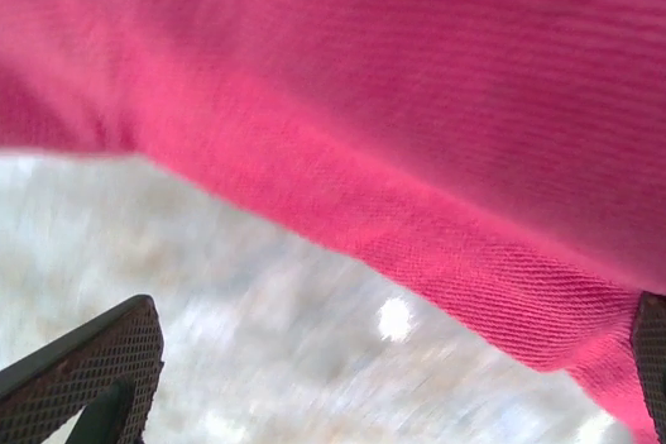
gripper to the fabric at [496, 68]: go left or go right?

right

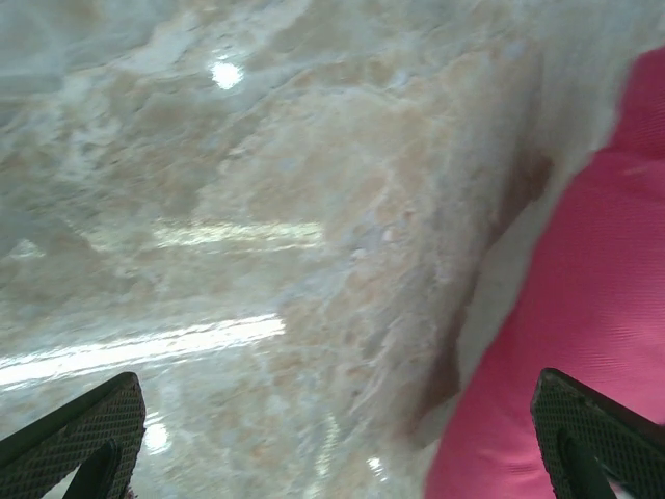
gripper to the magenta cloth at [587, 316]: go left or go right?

right

